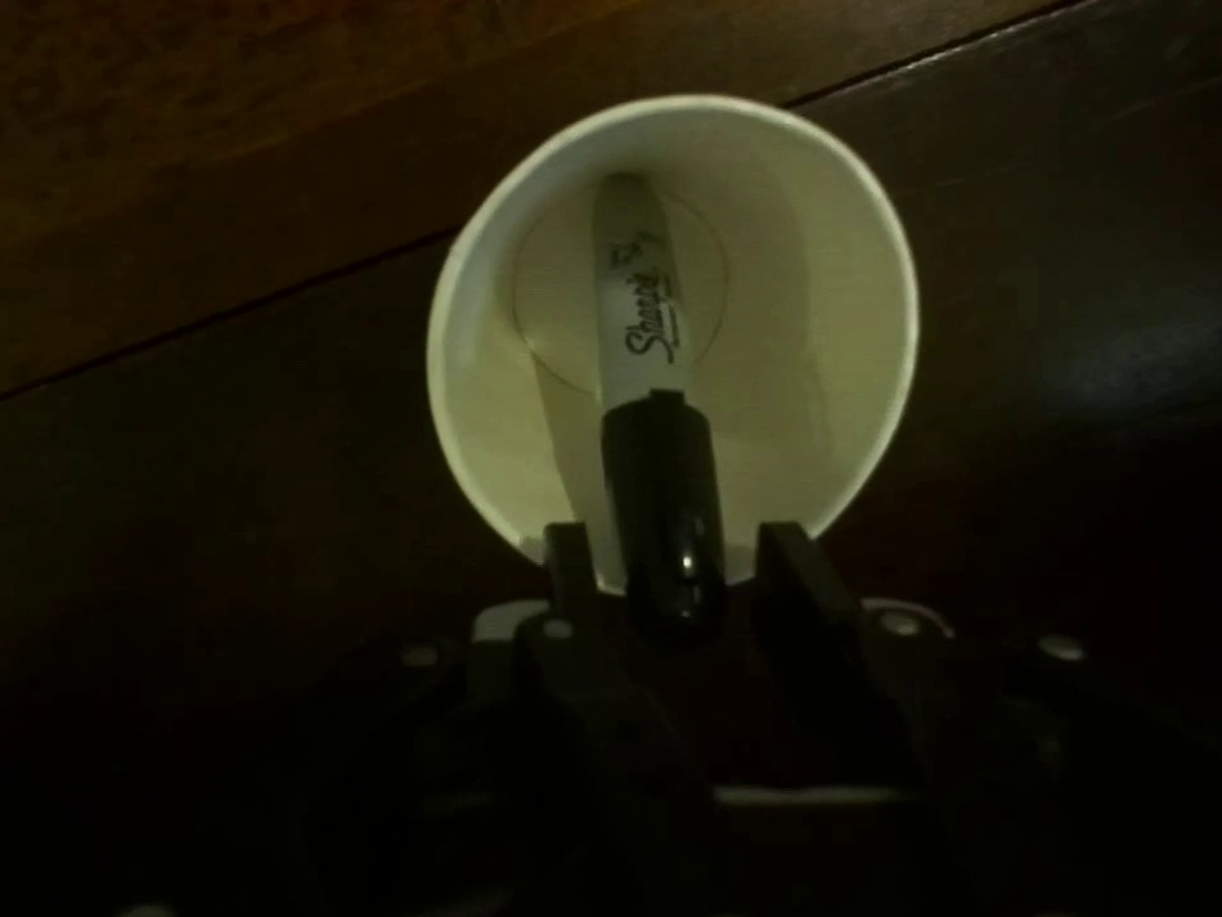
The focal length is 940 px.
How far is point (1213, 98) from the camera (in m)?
0.254
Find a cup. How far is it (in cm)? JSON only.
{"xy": [791, 248], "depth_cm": 20.4}
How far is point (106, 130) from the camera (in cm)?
26.4
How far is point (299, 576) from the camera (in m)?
0.304
